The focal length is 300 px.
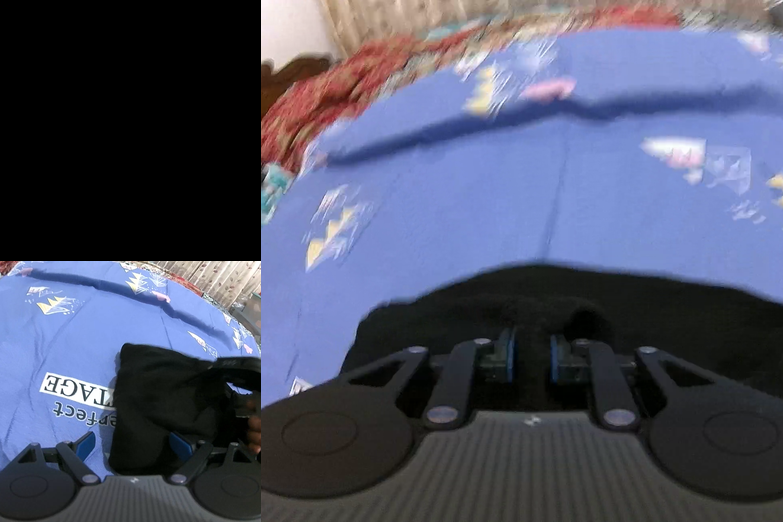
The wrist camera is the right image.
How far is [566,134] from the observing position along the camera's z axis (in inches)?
15.19

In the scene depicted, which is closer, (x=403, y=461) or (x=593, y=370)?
(x=403, y=461)

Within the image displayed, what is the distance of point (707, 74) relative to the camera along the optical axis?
31.9 centimetres

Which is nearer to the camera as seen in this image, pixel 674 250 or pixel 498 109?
pixel 674 250

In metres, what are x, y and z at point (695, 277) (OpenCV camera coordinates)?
(0.140, 0.013, 0.214)

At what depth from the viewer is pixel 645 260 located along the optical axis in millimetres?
240

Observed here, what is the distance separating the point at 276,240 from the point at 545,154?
0.558 meters

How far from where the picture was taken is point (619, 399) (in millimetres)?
62

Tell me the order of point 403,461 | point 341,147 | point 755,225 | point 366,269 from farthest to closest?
point 341,147 > point 366,269 > point 755,225 > point 403,461

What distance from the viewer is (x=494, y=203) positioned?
34.5 centimetres

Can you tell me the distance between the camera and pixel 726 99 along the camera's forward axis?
30.6cm

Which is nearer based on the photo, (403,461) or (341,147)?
(403,461)

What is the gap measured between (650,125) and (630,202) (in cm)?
14.4

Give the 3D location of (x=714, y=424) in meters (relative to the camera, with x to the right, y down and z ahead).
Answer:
(0.041, 0.035, 0.047)

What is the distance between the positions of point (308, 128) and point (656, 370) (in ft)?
2.990

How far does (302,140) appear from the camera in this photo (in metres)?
0.600

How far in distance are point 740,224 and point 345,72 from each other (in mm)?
1003

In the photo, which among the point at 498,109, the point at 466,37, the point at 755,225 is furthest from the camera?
the point at 466,37

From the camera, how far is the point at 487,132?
42.9 centimetres

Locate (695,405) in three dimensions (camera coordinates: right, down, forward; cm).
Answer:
(3.9, 3.3, 5.4)

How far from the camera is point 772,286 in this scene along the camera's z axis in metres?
0.183

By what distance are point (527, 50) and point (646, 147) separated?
28.3 cm

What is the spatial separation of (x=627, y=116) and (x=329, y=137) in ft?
2.180
